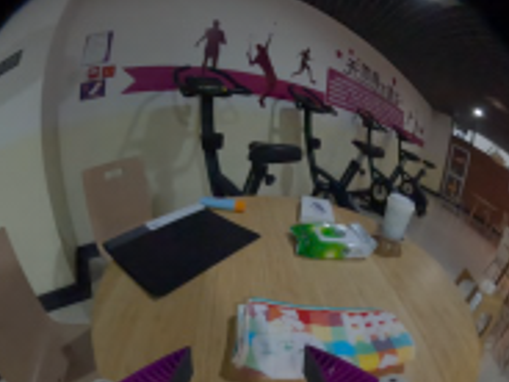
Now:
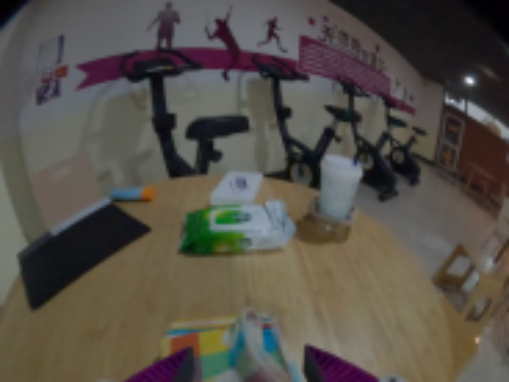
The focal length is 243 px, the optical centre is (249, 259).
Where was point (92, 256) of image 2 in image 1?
[213, 251]
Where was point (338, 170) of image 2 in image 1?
[400, 204]
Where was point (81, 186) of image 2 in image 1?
[131, 191]
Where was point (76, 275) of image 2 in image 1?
[202, 266]
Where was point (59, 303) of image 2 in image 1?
[193, 290]
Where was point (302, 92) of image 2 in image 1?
[326, 124]
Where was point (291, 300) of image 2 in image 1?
[384, 291]
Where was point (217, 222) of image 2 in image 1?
[323, 235]
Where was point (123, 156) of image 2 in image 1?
[161, 168]
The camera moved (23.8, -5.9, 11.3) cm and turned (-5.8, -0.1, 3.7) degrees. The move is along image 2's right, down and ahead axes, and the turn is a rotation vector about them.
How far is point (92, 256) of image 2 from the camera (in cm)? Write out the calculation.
Match in image 1: (213, 251)
Lens distortion: too large to triangulate
Depth by eye: about 41.9 cm
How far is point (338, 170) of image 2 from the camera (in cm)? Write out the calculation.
Match in image 1: (400, 204)
Lens distortion: too large to triangulate
Depth by eye: about 42.8 cm
